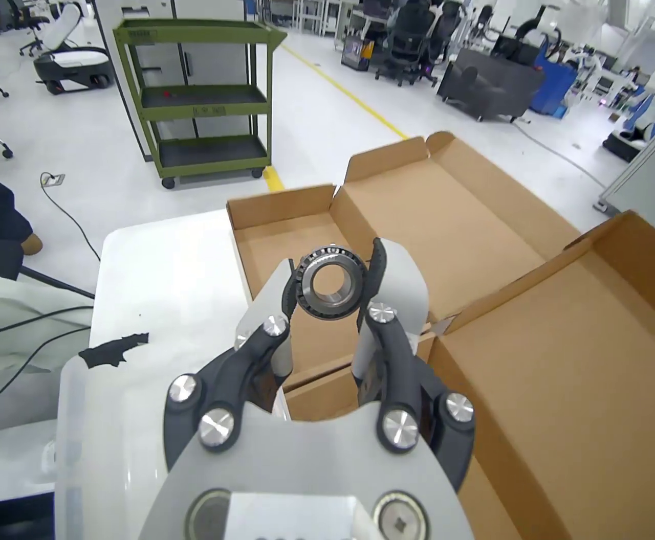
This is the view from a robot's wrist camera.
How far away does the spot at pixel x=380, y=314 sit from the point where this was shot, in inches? 3.4 in
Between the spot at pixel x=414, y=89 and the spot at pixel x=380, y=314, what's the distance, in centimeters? 368.8 cm
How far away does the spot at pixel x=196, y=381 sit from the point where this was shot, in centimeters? 7.1 cm
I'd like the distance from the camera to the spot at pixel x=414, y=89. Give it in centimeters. 289.8 cm
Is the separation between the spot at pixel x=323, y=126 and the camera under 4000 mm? yes
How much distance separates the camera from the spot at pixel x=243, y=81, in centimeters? 133.3 cm
